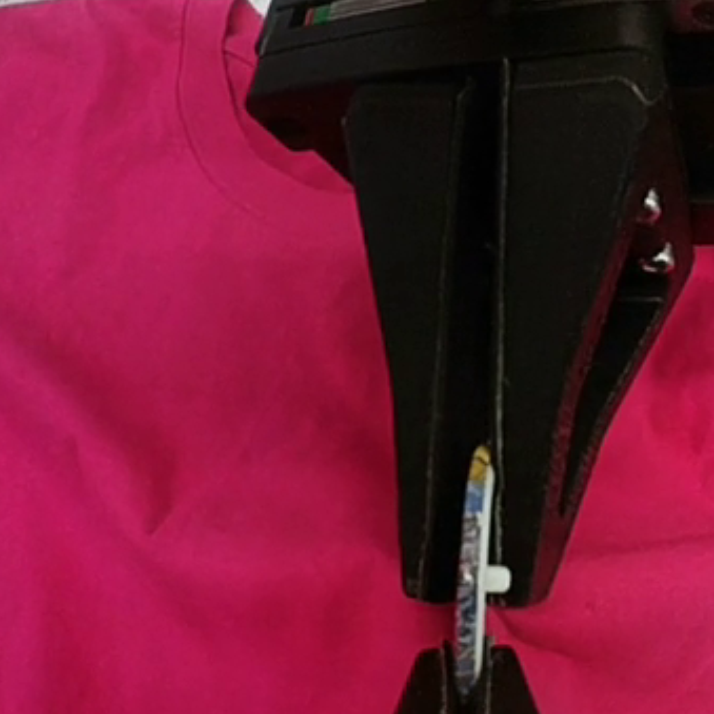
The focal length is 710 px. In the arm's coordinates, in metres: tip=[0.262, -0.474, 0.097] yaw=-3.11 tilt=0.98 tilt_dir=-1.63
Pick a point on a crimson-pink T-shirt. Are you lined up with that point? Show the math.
Crimson-pink T-shirt: pixel (85, 485)
Going straight down, the gripper lands at: (430, 686)
Error right in the image ≈ -0.097 m
Error up in the image ≈ 0.046 m
Image right, in the arm's axes = (cos(yaw), sin(yaw)) = (cos(-3.11), sin(-3.11)) = (-1.000, -0.032)
Image up, in the arm's axes = (-sin(yaw), cos(yaw)) = (0.032, -1.000)
Move = error right · image right + error up · image up = -0.097 · (-1.000, -0.032) + 0.046 · (0.032, -1.000) = (0.098, -0.043) m
Goal = tip + move = (0.262, -0.474) + (0.098, -0.043) = (0.360, -0.517) m
Length of the move = √(0.098² + (-0.043)²) = 0.107 m
Lined up (within 0.02 m)? 0.107 ≥ 0.02, so no
